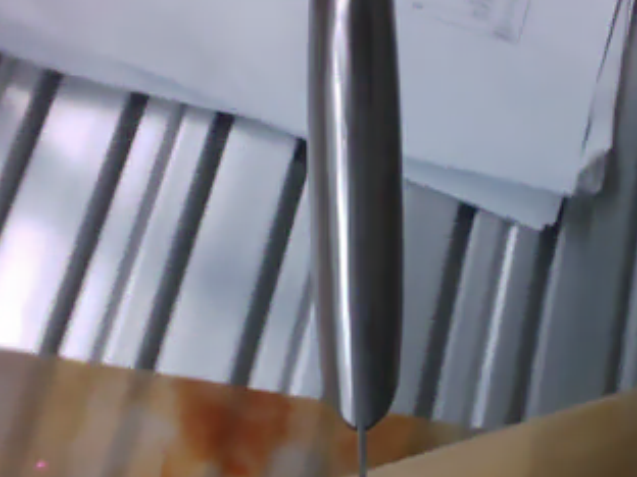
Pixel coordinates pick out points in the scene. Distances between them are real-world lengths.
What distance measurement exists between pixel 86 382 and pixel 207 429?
0.054m

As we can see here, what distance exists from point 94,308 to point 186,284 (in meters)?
0.040

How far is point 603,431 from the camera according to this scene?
0.370 metres

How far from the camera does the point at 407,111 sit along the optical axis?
1.400 ft

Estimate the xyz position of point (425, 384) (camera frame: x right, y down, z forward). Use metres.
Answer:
(0.046, 0.063, 0.395)

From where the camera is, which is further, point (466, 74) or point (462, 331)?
point (466, 74)

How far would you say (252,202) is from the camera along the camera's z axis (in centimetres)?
42.0

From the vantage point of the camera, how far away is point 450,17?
1.465 feet

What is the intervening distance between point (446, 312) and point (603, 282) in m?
0.075

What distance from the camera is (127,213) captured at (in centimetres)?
41.6

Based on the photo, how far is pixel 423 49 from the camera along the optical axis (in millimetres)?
439

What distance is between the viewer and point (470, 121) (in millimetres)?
424

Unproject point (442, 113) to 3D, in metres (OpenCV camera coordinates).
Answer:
(0.057, -0.058, 0.427)

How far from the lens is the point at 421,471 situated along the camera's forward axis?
0.363 metres

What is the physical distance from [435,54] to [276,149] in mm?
89

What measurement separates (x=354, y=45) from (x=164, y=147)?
11.10 inches

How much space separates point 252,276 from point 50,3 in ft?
0.498

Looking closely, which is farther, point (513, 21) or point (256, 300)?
point (513, 21)

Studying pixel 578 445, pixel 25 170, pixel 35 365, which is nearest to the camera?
pixel 578 445

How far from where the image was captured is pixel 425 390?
39.4 centimetres

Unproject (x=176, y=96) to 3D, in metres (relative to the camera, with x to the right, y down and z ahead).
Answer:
(-0.064, -0.064, 0.428)

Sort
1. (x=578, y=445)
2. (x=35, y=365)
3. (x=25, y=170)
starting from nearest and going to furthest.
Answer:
(x=578, y=445)
(x=35, y=365)
(x=25, y=170)
